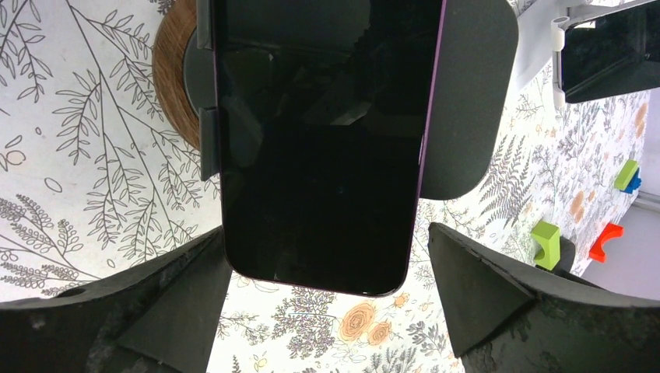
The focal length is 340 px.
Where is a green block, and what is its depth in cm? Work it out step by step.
Position in the image: (631, 166)
Opposite edges: (617, 189), (634, 161)
Apparent span = √((634 − 617)² + (189 − 161)²) = 33 px
Physical span ≈ 5.7 cm
Distance = focal length × physical span ÷ apparent span = 340 × 5.7 ÷ 33 = 58.7 cm
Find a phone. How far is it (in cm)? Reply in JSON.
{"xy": [326, 62], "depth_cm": 9.1}
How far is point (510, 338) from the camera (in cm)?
8.0
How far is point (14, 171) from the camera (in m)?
0.138
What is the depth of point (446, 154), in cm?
11.2
